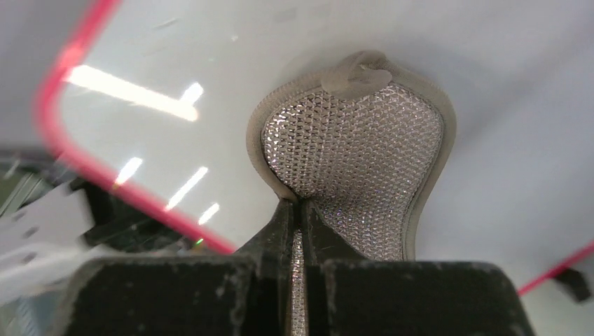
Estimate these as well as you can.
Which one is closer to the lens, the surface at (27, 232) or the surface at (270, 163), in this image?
surface at (270, 163)
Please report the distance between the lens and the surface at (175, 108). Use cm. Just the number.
14.4
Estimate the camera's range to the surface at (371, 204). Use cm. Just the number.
13.8
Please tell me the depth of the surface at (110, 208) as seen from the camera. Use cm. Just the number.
22.4
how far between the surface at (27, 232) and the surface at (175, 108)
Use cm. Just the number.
17.1
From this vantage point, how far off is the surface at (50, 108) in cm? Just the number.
13.5
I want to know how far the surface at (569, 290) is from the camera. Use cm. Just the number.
21.6
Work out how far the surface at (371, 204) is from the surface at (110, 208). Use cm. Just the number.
19.6
